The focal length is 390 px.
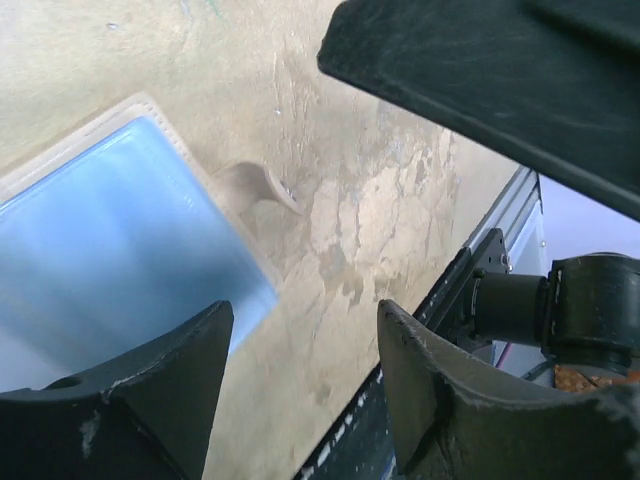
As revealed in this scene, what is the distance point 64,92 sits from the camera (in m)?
0.12

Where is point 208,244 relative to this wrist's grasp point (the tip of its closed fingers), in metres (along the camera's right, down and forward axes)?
(-0.041, -0.024, 0.017)

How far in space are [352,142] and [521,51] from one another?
0.588 ft

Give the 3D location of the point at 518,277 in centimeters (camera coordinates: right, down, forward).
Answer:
(17.2, 3.0, 34.3)

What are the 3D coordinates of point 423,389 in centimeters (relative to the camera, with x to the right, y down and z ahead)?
(2.1, 3.1, 8.3)

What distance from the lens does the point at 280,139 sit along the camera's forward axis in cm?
19.7

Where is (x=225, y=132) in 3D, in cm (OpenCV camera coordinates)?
(-4.4, -4.9, 17.2)

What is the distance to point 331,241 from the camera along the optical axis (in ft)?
0.75

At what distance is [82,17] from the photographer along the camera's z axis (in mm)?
129

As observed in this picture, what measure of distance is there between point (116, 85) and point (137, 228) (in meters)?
0.05

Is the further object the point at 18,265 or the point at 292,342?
the point at 292,342

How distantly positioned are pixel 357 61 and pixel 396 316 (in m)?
0.08

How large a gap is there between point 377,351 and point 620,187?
0.22 m

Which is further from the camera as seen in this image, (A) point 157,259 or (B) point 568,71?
(A) point 157,259

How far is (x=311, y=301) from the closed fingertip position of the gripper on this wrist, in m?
0.07

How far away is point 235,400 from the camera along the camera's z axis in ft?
0.59

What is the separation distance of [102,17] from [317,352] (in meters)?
0.18

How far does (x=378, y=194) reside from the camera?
0.27m

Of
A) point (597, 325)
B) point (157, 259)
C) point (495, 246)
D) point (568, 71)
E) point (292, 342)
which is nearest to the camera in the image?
point (568, 71)

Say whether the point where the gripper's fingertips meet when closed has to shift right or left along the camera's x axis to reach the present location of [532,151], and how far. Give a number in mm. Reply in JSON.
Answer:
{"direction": "right", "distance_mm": 46}

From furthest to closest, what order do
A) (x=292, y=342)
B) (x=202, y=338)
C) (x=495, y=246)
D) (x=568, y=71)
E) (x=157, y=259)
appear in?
1. (x=495, y=246)
2. (x=292, y=342)
3. (x=157, y=259)
4. (x=202, y=338)
5. (x=568, y=71)

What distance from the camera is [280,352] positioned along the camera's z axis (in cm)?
20.2

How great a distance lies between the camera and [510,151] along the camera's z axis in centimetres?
7.1

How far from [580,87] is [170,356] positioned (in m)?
0.10

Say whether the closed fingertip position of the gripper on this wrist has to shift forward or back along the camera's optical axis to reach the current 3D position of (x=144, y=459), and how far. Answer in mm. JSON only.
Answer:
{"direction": "back", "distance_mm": 74}

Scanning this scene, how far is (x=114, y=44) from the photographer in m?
0.14

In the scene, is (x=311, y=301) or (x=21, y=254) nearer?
(x=21, y=254)
